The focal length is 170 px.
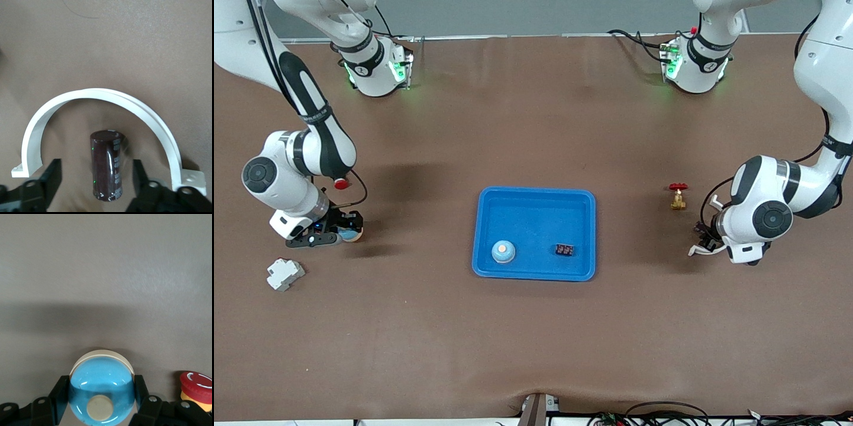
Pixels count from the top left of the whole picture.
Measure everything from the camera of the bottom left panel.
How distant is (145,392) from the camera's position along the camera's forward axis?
12.3 cm

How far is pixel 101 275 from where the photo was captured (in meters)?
0.171

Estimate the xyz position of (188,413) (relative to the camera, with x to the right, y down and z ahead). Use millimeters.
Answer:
(47, 53, 94)

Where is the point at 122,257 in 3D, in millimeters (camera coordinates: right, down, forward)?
(16, -62, 168)

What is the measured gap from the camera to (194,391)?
15.1 cm

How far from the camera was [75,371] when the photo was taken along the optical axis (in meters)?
0.141

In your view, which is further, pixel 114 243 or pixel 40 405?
pixel 114 243

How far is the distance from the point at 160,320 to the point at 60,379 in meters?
0.111

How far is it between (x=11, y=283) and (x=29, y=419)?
0.433 ft

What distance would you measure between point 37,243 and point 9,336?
100 millimetres

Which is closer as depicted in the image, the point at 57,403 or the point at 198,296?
the point at 57,403

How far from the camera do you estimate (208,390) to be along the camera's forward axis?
15.0cm

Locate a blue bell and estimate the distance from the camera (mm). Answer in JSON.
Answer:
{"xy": [101, 388], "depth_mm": 126}

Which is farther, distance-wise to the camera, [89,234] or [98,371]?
[89,234]

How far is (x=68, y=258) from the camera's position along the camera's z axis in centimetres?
17.1

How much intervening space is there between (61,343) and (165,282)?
0.124 metres

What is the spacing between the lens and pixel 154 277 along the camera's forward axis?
0.169 metres

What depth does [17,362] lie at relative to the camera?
7.34 inches
